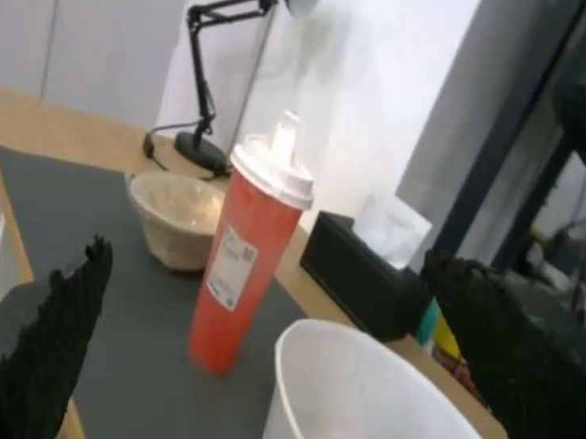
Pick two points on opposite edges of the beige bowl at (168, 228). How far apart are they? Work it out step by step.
True span: about 13.5 cm
Edges: (161, 260), (180, 175)
Span in the image = sqrt((180 - 161)^2 + (260 - 175)^2) = 87 px
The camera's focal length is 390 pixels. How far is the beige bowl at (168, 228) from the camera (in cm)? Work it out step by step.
Depth = focal length * true span / span in the image = 390 * 13.5 / 87 = 60.5 cm
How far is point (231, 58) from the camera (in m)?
1.176
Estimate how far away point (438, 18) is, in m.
0.777
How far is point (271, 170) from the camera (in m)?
0.356
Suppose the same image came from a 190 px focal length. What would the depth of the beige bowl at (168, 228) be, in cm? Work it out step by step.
Depth = focal length * true span / span in the image = 190 * 13.5 / 87 = 29.5 cm
